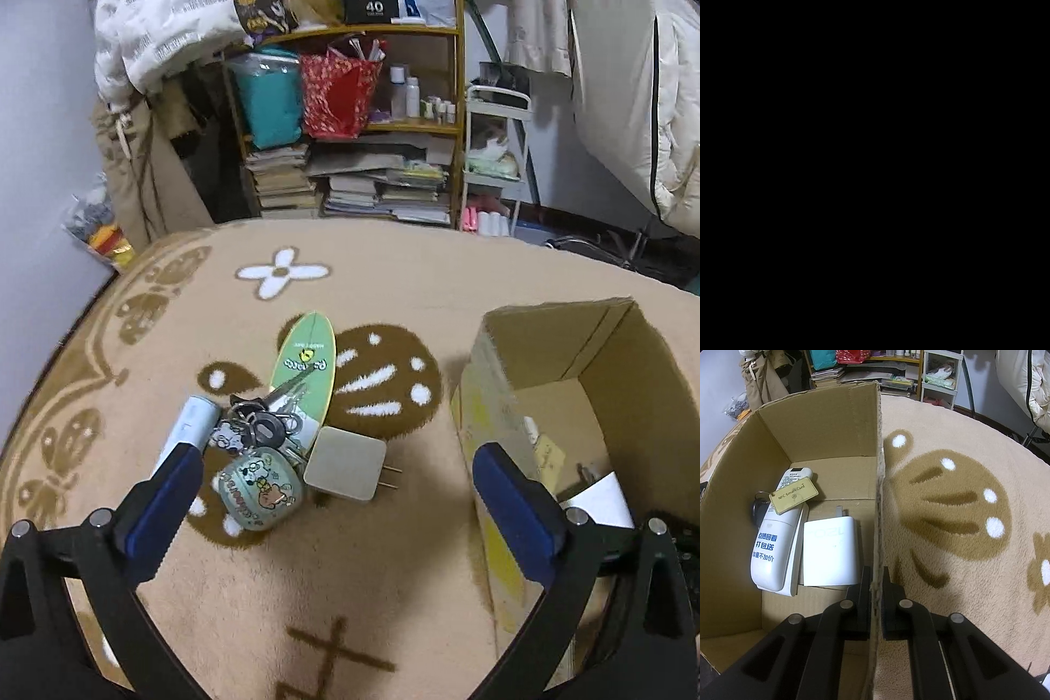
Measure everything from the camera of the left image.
Question: Estimate the camera's range to the cardboard box @ (473, 410).
Answer: About 21.2cm from the camera.

Question: Estimate the camera's range to the cluttered bookshelf @ (360, 125).
Answer: About 76.8cm from the camera.

Question: Estimate the camera's range to the white tube @ (189, 431).
Answer: About 23.7cm from the camera.

Question: Estimate the camera's range to the green mini skateboard @ (304, 362).
Answer: About 29.0cm from the camera.

Question: Estimate the camera's range to the round cartoon case @ (261, 488).
Answer: About 21.0cm from the camera.

Question: Estimate the camera's range to the spot at pixel (542, 431).
Answer: About 24.0cm from the camera.

Question: Compare the beige plug adapter @ (346, 465) with the spot at pixel (331, 254): which one is closer to the camera?
Answer: Should be the beige plug adapter @ (346, 465).

Question: The spot at pixel (588, 508) — depth?
Answer: 17.4cm, roughly.

